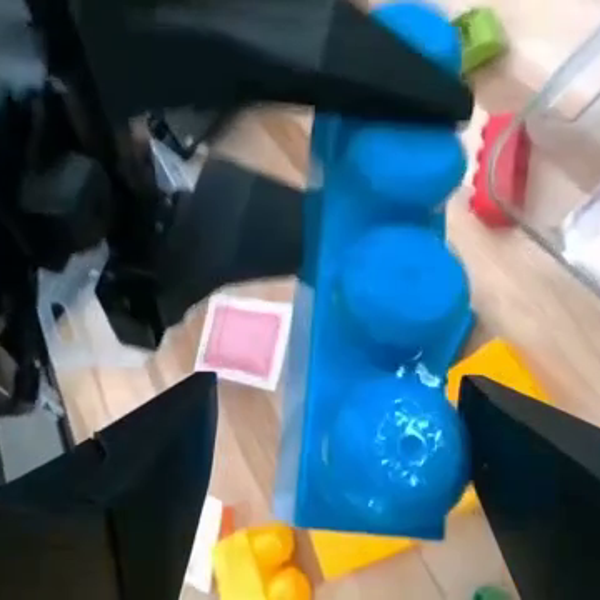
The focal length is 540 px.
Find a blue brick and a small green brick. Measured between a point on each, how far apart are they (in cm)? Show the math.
Blue brick: pixel (375, 457), depth ~ 9.3 cm
Small green brick: pixel (494, 49), depth ~ 37.3 cm
Offset across the image ~ 23.8 cm
Depth offset = 37.3 - 9.3 = 28.0 cm
Straight-line distance = sqrt(offset across the image**2 + depth offset**2) = sqrt(23.8**2 + 28.0**2) = 36.7 cm
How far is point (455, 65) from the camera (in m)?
0.124
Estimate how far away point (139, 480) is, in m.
0.066
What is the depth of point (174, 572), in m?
0.081
